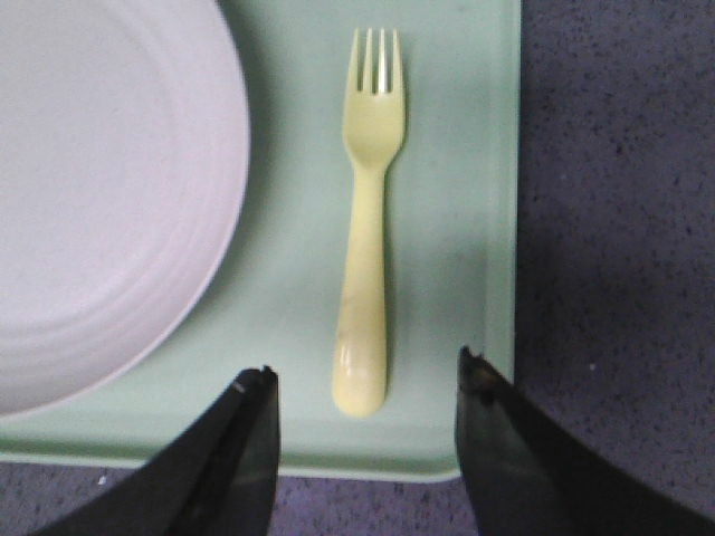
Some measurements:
Aligning with the fork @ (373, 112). Lateral correction? Vertical correction, in m?
Answer: 0.004 metres to the right and 0.046 metres up, then it's aligned.
I'm teleoperating. How do I nudge the gripper in its own frame to get to the plate @ (125, 108), in m?
Answer: It needs 0.103 metres to the left, 0.046 metres up and 0.148 metres forward.
Quick sanity check: is the light-green tray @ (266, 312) closer than 0.08 metres to the end effector tips?
Answer: no
In the direction the gripper is pointing, how far off is the fork, in m?
Answer: Estimated 0.139 metres.
